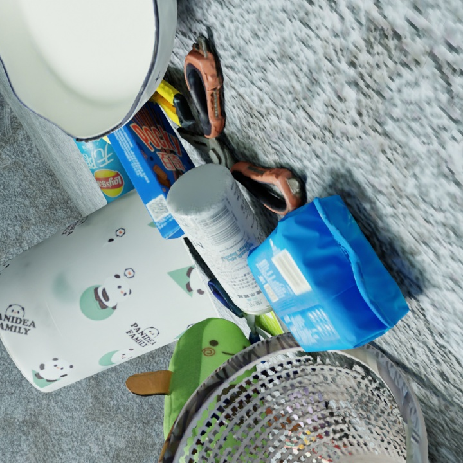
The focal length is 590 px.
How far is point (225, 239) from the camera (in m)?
0.483
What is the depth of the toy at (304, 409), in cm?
70.5
